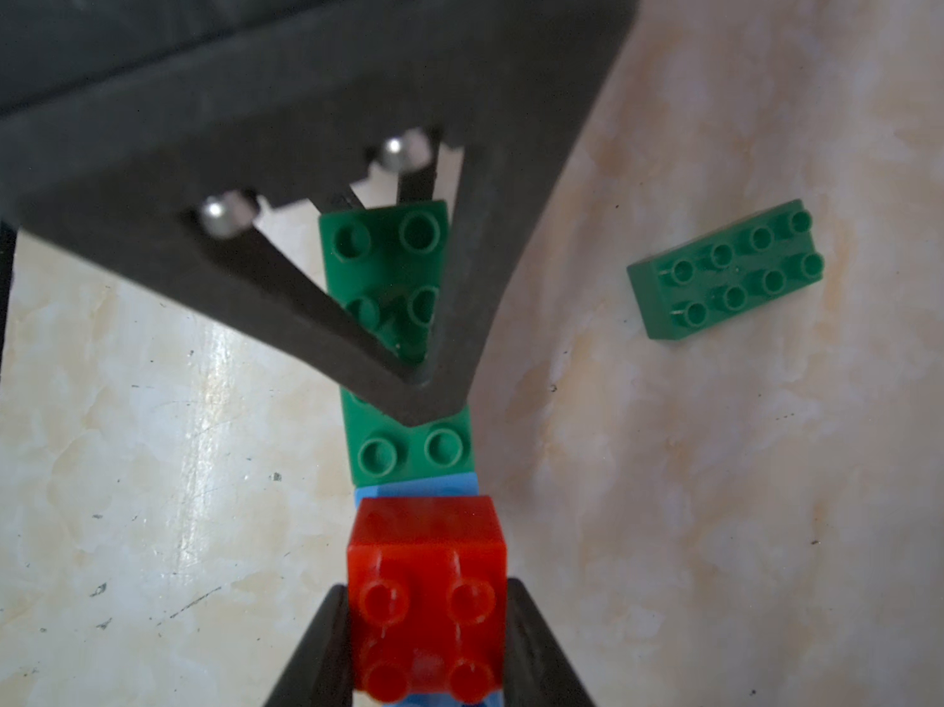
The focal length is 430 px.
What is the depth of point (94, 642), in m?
0.183
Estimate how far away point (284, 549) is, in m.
0.184
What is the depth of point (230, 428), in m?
0.180
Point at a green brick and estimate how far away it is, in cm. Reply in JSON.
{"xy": [749, 262], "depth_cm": 16.8}
